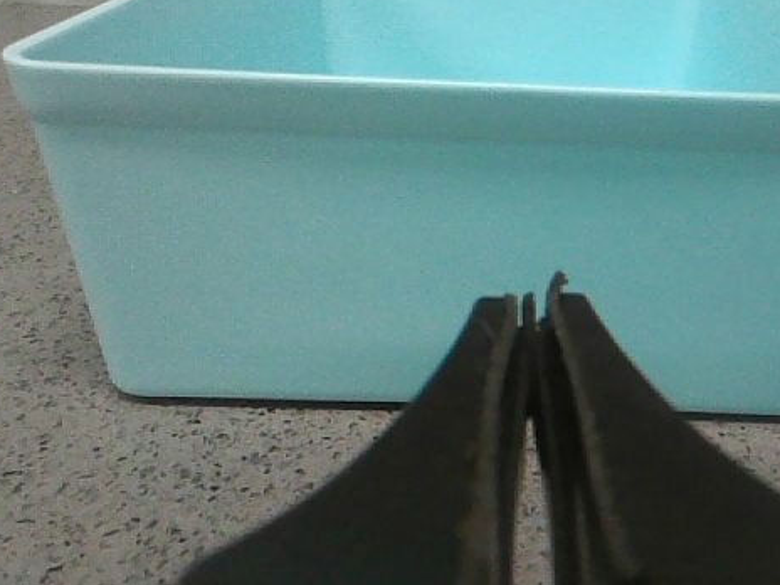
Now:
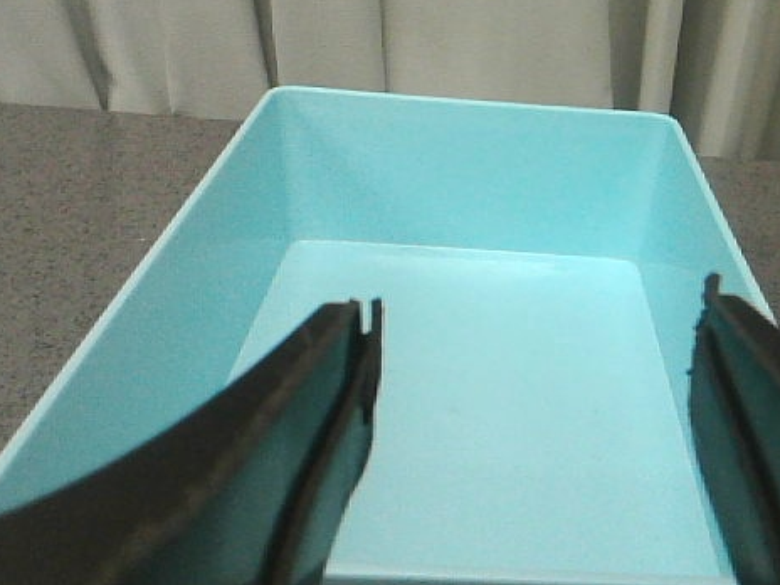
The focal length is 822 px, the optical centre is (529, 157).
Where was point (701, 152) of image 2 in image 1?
hidden
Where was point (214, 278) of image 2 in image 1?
[252, 44]
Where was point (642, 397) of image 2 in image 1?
hidden
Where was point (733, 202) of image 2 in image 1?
hidden
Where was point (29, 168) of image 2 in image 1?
hidden
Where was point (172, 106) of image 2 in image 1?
hidden
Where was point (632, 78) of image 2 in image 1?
out of view
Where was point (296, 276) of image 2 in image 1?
hidden
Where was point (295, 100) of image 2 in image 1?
out of view
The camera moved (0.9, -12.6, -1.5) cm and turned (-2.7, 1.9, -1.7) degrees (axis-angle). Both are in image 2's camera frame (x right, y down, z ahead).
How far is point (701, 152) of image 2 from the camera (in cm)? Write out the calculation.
In image 1: hidden, so can't triangulate
Depth ≈ 72.7 cm
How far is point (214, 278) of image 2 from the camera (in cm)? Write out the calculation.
In image 1: (252, 44)
Lens distortion: small
Corrected for the turn = (252, 44) rotated by (2.7, -1.9, 1.7) degrees = (223, -6)
Parallax in y = -6 − 278 = -284 px
Pixels from centre = -6 − 157 = -163 px
Depth = (focal length × move down − pixels from centre × move ahead) ÷ parallax = (822 × (-12.6) − (-163) × (-1.5)) ÷ (-284) = (-10357.2 − 244.5) ÷ (-284) = -10601.7 ÷ (-284) = 37.3 cm
